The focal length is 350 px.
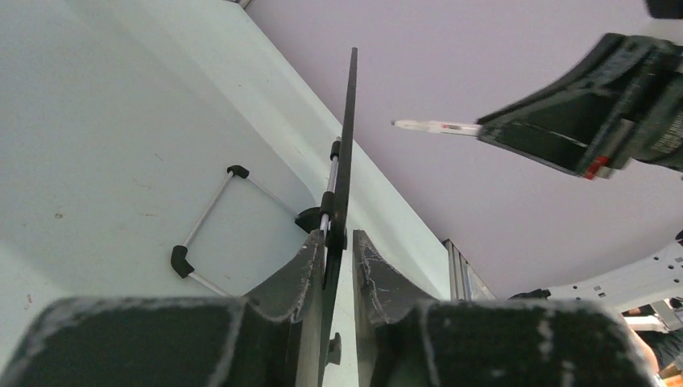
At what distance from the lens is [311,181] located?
0.509 meters

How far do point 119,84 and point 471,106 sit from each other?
62.3 cm

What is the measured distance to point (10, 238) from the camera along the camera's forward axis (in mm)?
199

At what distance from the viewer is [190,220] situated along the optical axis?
0.996 feet

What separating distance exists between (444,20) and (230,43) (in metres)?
0.408

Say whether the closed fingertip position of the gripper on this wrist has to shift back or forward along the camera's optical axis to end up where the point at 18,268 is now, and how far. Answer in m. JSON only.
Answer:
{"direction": "forward", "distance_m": 0.044}

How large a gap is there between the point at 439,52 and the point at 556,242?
19.99 inches

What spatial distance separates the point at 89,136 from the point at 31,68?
69 mm

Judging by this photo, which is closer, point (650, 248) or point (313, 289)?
point (313, 289)

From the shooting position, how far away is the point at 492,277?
869 millimetres

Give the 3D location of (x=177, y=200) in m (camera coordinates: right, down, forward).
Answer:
(-0.147, 0.006, 0.305)

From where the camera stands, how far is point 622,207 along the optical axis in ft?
2.414

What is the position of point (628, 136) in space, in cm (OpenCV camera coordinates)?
(20.6, -4.1, 24.8)

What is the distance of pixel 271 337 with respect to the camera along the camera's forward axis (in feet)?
0.152

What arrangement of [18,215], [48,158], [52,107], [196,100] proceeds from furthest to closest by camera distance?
[196,100] → [52,107] → [48,158] → [18,215]

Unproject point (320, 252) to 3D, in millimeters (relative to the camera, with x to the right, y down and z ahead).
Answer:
(-8, 19, 113)

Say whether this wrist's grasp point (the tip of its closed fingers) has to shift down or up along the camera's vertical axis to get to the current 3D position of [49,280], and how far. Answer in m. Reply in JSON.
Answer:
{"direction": "down", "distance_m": 0.032}

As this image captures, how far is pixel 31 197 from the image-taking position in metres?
0.219

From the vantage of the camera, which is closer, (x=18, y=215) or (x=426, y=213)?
(x=18, y=215)

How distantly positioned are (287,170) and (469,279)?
543 millimetres

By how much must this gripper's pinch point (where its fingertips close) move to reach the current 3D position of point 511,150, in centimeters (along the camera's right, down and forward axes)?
(13.9, -5.5, 13.4)

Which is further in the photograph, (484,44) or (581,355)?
(484,44)

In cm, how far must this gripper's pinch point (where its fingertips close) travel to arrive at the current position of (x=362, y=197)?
47.3

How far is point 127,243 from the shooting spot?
249mm

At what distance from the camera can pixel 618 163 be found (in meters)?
0.259

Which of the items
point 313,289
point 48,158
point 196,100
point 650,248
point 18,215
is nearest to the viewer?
point 313,289

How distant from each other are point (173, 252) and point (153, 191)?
60 millimetres
